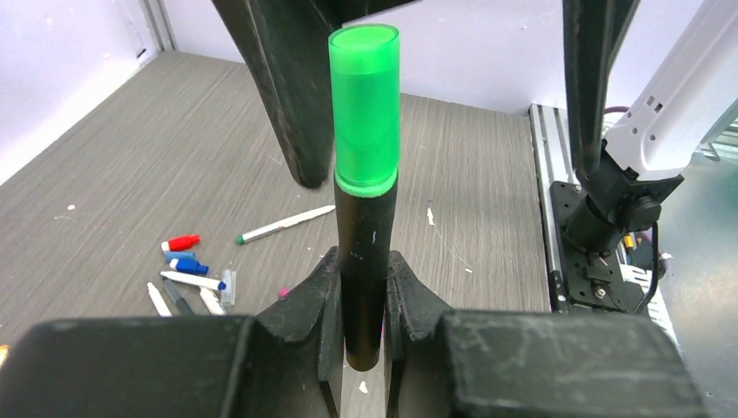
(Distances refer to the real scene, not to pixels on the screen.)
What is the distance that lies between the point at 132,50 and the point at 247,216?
1.504 ft

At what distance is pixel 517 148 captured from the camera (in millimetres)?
614

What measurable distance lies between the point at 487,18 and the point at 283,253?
1.601 feet

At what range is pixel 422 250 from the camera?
467 millimetres

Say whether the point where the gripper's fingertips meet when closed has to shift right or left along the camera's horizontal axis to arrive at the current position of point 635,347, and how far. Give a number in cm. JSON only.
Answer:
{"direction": "right", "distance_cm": 2.6}

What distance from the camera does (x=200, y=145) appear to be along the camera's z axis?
1.828 ft

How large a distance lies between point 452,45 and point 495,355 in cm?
69.1

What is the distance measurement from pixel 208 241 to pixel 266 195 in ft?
0.316

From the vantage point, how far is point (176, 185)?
0.503 m

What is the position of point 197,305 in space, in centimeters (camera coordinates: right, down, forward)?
(-18.1, 10.0, 39.7)

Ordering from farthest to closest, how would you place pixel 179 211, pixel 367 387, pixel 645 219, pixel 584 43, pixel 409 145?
pixel 409 145 > pixel 179 211 > pixel 645 219 > pixel 367 387 > pixel 584 43

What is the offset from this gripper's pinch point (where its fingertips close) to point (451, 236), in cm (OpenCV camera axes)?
(10.9, 1.4, 33.6)

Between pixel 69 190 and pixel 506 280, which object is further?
pixel 69 190

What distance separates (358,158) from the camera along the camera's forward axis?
0.086m

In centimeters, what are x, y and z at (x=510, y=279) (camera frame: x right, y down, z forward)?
(17.0, 8.1, 45.0)

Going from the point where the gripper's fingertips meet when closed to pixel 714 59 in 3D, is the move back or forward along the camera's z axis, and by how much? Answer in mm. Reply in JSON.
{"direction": "forward", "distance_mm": 144}

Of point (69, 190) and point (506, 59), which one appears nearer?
point (69, 190)

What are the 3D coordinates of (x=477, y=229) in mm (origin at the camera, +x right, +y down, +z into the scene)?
(143, 24, 496)

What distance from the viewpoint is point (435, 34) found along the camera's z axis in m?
0.633

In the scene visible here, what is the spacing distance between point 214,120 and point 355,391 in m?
0.461

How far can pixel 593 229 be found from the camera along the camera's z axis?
17.60 inches

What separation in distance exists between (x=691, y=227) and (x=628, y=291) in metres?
0.185

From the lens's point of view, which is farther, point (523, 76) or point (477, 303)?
point (523, 76)

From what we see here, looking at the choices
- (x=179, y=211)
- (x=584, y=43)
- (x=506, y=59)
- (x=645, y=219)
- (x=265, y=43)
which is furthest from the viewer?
(x=506, y=59)

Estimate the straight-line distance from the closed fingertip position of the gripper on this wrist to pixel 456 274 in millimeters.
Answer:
322

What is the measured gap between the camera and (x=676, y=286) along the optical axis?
0.458 metres

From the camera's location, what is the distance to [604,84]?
0.084 metres
